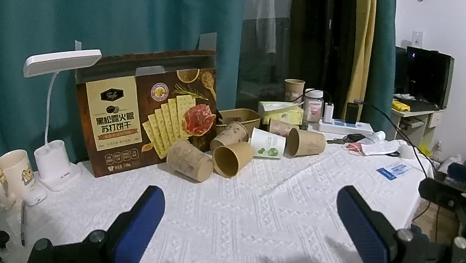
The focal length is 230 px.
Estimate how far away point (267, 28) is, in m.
1.454
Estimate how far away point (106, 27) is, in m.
0.431
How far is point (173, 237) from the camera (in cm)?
30.6
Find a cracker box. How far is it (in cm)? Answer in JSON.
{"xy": [139, 103], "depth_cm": 44.1}
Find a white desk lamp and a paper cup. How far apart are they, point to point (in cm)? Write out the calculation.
White desk lamp: pixel (62, 173), depth ≈ 37.6 cm
Paper cup: pixel (184, 158), depth ≈ 44.5 cm
Difference across the image ≈ 30.2 cm
Depth difference = 44.5 − 37.6 = 6.9 cm
Distance = √(difference across the image² + depth difference²) = √(30.2² + 6.9²) = 31.0 cm
